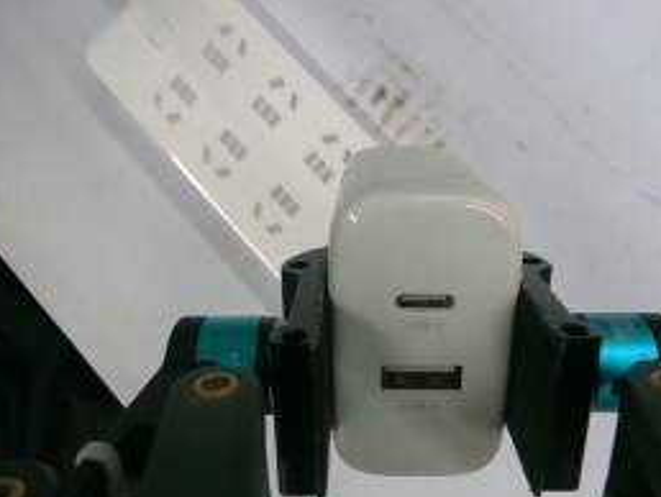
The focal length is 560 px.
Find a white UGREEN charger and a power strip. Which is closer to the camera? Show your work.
White UGREEN charger: at (424, 249), depth: about 9.0 cm
Power strip: at (231, 103), depth: about 29.9 cm
Depths: 9.0 < 29.9
Answer: white UGREEN charger
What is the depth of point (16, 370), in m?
0.498
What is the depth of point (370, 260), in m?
0.091
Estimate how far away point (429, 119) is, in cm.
31.0
